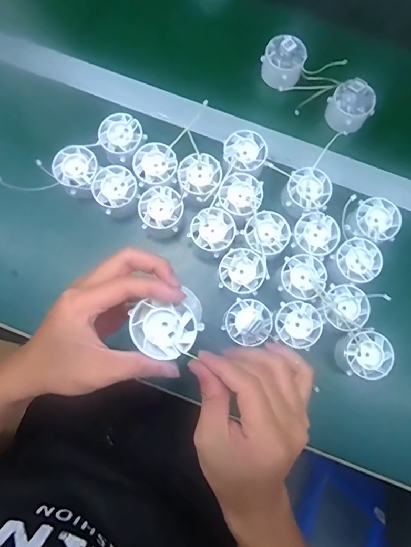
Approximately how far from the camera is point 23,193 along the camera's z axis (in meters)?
0.537

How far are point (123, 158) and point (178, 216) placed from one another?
96 millimetres

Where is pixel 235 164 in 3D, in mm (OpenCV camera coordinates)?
(35, -125, 453)

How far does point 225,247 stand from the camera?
1.427 feet

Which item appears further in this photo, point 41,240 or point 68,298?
point 41,240

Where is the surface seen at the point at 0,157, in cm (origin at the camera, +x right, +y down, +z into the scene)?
(-27.2, -15.5, 52.7)

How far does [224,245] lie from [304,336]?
0.426 ft

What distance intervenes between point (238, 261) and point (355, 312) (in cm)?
13.5

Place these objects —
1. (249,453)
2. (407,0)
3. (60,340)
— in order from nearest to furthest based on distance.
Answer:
(249,453)
(60,340)
(407,0)

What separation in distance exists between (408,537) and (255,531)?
0.458m

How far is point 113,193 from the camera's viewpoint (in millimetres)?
442

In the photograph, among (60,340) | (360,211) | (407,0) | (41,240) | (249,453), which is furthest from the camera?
(407,0)

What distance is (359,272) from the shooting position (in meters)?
0.432

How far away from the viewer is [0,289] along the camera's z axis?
1.760ft

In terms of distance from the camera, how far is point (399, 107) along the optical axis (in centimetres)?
72.7

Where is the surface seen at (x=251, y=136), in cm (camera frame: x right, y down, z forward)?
(5.3, -15.8, 45.6)

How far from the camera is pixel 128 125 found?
45.6 cm

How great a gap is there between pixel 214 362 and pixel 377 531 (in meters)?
0.660

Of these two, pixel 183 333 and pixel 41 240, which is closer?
pixel 183 333

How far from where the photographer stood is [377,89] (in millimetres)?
723

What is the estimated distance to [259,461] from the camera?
26.0cm

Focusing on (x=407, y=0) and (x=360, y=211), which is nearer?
(x=360, y=211)

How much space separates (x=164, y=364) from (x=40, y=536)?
15.1cm
